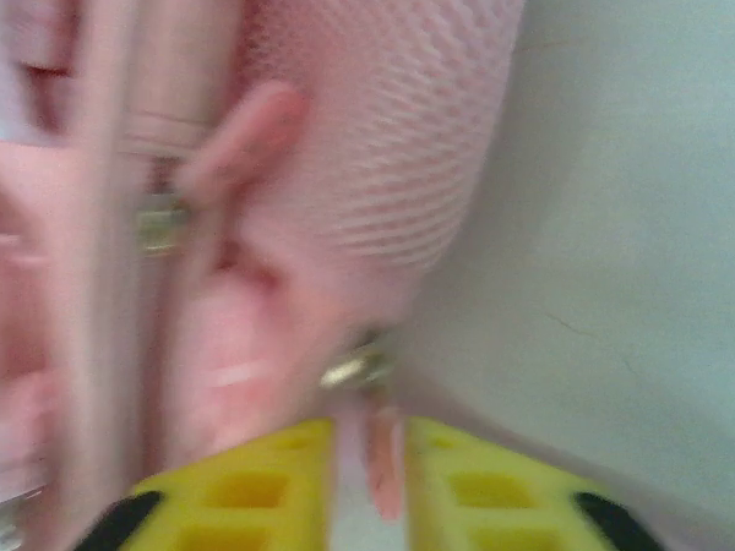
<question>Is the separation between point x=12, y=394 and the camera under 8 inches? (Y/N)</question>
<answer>Y</answer>
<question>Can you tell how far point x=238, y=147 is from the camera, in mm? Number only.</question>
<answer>81</answer>
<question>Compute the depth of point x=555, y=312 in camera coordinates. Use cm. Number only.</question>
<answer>11.9</answer>
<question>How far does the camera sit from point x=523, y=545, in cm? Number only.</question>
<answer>6.0</answer>
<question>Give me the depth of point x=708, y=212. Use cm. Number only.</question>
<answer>9.9</answer>
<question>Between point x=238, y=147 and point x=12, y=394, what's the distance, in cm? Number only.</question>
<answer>8.1</answer>
